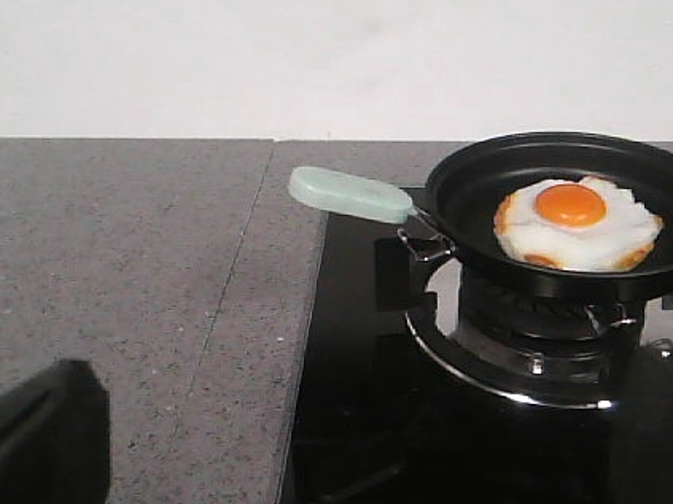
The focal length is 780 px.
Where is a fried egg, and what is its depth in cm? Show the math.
Position in the image: (589, 226)
Edges: (495, 224), (662, 224)
Span in the image = 662 − 495 = 167 px
True span ≈ 9.2 cm
Distance = focal length × true span / span in the image = 780 × 9.2 / 167 = 43.0 cm
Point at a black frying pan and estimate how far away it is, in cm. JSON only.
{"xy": [468, 183], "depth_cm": 48.5}
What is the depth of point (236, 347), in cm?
46.2
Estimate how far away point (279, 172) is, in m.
0.660
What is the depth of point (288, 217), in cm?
59.5
